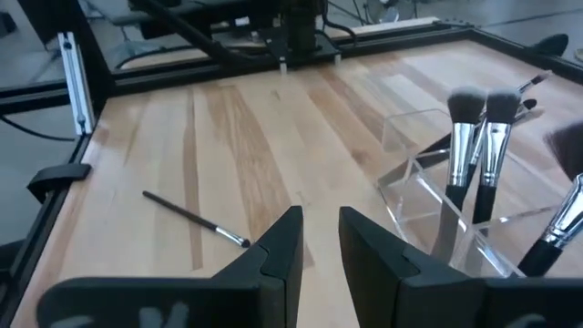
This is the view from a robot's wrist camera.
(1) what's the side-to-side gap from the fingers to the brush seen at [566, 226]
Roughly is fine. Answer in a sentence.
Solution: Lining my fingers up with the brush seen at [566, 226] takes a sideways move of 14cm right.
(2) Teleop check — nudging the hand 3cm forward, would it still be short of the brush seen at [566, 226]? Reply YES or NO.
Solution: YES.
